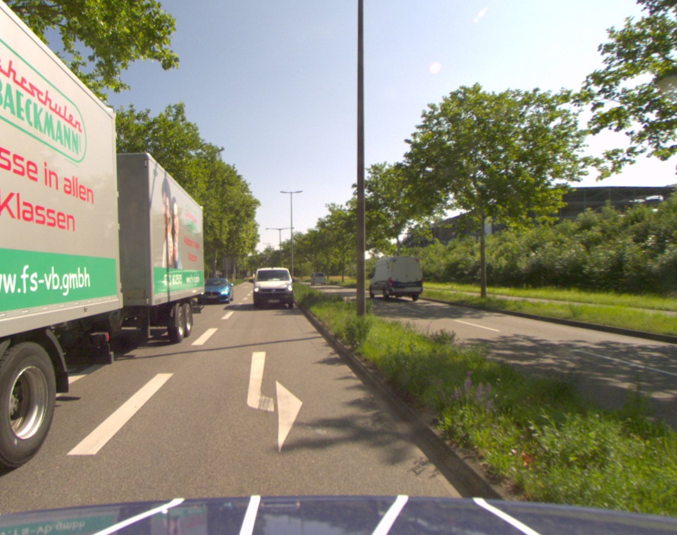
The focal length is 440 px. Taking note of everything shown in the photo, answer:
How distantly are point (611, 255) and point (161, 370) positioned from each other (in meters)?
32.3

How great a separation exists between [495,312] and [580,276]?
714 inches

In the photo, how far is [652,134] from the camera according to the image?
1335 cm

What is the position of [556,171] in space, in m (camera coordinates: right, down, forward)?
(10.41, -4.76, 24.57)

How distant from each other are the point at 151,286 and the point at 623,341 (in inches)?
466

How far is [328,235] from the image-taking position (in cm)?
7219

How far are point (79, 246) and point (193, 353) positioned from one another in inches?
206

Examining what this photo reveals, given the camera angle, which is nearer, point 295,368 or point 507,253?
point 295,368

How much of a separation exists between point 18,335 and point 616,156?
16.0m

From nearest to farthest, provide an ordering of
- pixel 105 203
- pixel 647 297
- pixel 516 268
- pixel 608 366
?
pixel 105 203 < pixel 608 366 < pixel 647 297 < pixel 516 268

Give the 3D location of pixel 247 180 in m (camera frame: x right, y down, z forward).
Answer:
(-11.97, -10.93, 53.50)

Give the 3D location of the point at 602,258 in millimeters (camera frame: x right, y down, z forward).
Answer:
(16865, -514, 33037)

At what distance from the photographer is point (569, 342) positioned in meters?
12.3

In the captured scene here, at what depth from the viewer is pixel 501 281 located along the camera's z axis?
44.9 metres

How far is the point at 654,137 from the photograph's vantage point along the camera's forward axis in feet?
47.4

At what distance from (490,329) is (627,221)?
29.8 meters

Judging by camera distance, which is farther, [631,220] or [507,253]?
[507,253]

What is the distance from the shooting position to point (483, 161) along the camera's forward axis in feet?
86.2

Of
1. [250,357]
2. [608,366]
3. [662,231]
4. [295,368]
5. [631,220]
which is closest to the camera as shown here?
[295,368]

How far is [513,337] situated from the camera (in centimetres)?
1264

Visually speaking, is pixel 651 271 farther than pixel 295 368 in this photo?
Yes

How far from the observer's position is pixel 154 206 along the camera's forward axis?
23.9ft

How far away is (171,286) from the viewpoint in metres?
8.59
